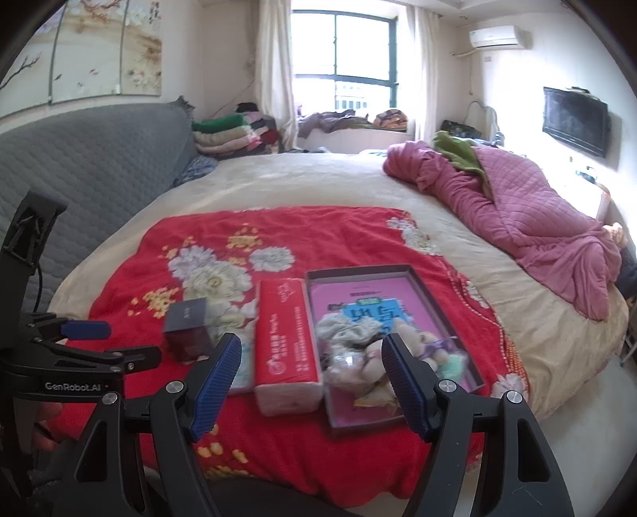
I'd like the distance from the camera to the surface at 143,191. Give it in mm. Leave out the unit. 986
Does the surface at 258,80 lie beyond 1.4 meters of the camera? yep
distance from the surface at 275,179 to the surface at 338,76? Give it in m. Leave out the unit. 2.901
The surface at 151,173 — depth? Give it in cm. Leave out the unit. 105.8
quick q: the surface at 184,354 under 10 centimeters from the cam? nope
